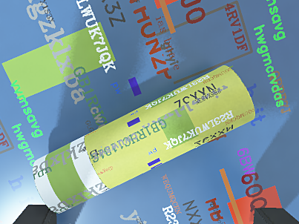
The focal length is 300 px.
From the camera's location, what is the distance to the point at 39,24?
89 mm

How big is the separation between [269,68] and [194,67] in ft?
0.080

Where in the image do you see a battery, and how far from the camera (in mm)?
(143, 139), 82 mm

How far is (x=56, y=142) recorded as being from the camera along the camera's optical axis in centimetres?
9.8

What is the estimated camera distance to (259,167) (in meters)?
0.108

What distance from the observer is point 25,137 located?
96 mm

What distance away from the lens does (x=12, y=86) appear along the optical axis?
3.63 inches

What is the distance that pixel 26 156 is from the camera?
9.8 cm

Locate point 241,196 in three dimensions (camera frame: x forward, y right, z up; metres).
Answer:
(0.109, 0.033, -0.030)

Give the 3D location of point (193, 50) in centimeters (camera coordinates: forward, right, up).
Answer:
(9.6, 1.4, 2.0)

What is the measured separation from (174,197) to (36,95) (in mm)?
59

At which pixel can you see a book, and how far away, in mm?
(93, 56), 93 mm

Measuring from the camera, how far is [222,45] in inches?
3.82

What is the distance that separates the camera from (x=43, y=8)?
0.088 m
